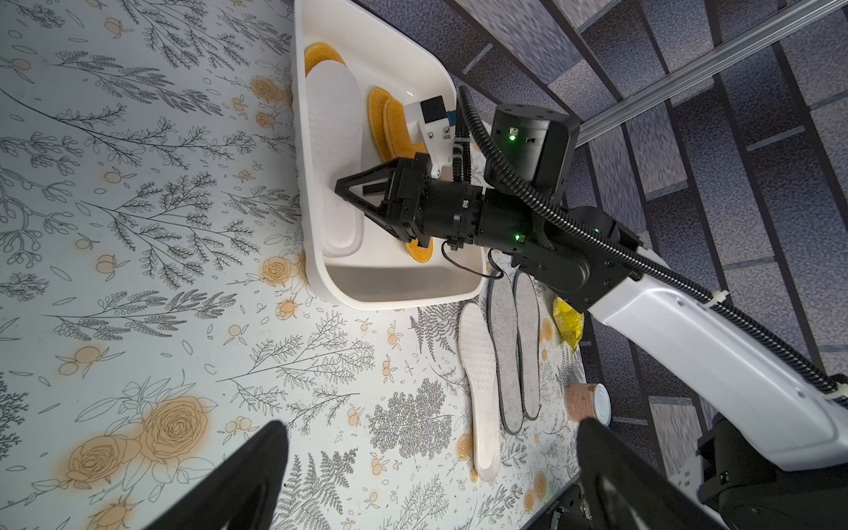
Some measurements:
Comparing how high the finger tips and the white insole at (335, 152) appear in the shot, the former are lower.
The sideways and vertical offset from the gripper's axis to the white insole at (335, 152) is 106 mm left and 40 mm up.
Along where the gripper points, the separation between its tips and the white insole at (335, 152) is 299 mm.
